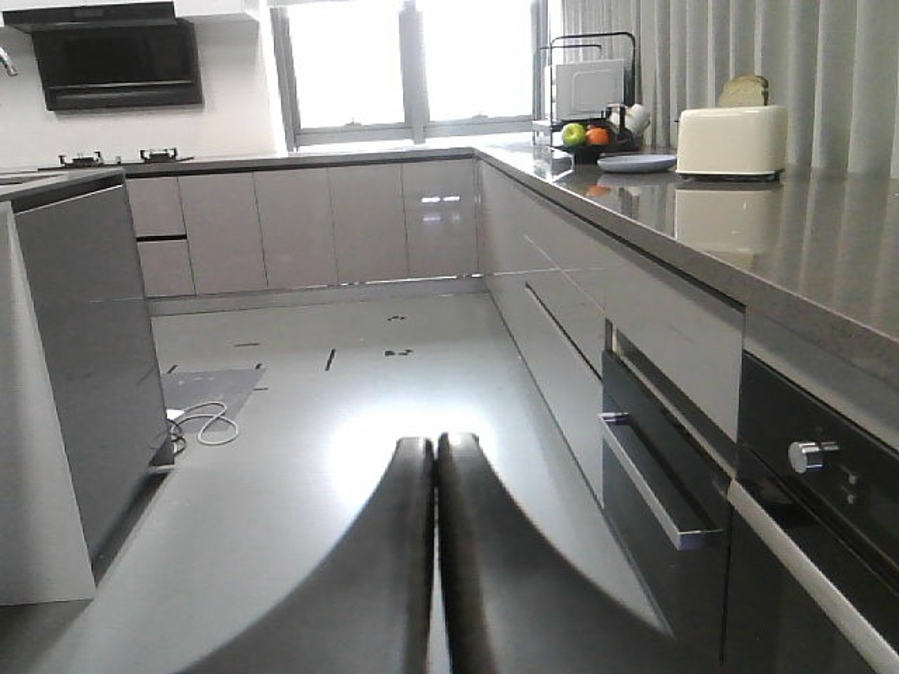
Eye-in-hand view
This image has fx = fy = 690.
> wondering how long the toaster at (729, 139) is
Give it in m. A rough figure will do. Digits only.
0.2
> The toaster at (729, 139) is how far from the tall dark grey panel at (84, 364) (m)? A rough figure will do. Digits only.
1.5
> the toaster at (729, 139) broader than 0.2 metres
No
